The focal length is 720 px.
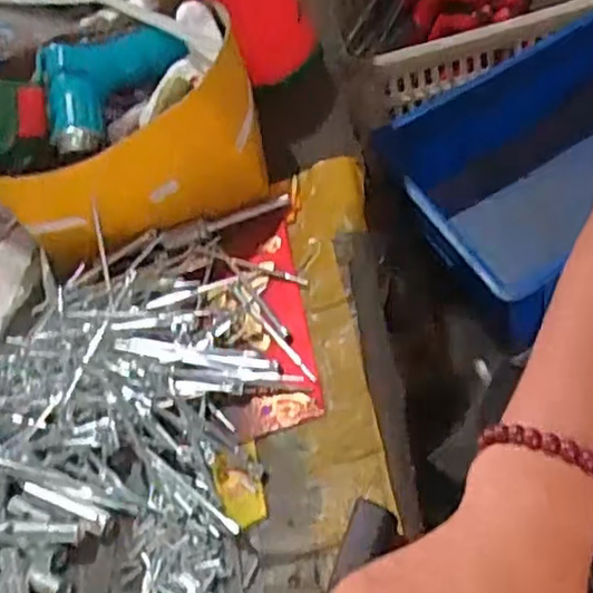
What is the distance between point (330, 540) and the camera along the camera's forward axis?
356 millimetres

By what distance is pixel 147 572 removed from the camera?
1.246ft

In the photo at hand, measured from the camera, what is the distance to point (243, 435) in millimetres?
404

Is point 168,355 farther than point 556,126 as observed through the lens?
No

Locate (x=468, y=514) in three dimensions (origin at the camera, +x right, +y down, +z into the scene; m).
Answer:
(0.069, 0.087, 0.285)

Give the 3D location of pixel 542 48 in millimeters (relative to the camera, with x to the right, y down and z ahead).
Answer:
(352, -356, 972)

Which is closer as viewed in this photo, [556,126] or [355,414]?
[355,414]

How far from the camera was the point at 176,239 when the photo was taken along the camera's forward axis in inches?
19.61

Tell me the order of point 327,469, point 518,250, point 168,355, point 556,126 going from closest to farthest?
point 327,469 < point 168,355 < point 518,250 < point 556,126

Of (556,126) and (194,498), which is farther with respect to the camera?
(556,126)

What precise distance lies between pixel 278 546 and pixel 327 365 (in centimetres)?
10.0

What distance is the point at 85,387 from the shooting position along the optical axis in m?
0.428

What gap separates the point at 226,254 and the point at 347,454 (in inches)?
6.61

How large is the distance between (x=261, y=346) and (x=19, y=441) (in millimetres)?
143

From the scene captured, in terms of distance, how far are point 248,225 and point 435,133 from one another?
583 millimetres

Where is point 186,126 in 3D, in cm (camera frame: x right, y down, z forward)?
(-6.4, -10.4, 44.4)

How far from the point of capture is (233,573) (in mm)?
364

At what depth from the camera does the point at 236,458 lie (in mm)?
396

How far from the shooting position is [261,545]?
1.202ft

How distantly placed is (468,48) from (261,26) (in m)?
0.600

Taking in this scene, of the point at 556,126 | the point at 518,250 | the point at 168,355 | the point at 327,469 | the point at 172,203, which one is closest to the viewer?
the point at 327,469

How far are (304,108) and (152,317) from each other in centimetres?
25.0

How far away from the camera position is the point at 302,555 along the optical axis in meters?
0.356
